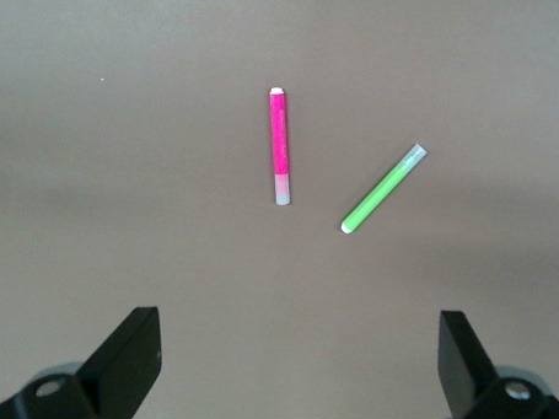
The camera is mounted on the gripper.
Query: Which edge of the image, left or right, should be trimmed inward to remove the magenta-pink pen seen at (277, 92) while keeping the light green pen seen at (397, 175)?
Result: left
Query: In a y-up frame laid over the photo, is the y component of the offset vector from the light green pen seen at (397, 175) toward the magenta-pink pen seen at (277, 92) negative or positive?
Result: positive
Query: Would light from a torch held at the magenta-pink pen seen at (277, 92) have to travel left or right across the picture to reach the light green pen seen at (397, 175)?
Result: right
